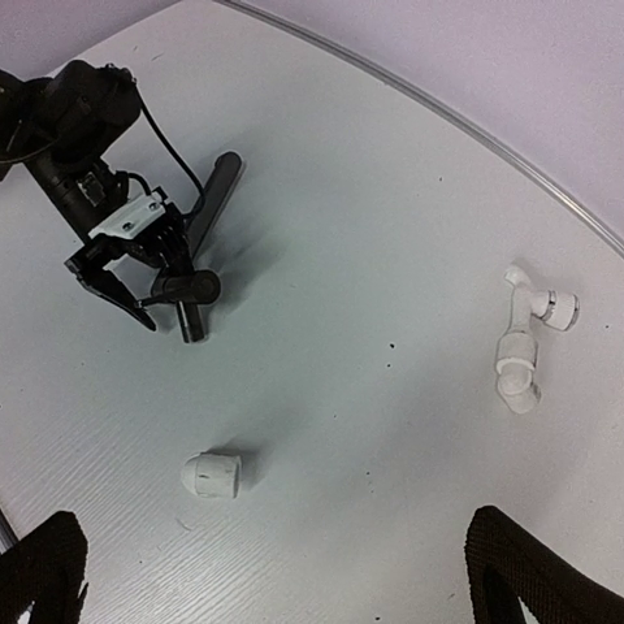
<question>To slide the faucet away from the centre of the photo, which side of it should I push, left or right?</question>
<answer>left</answer>
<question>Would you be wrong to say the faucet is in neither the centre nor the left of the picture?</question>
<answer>no</answer>
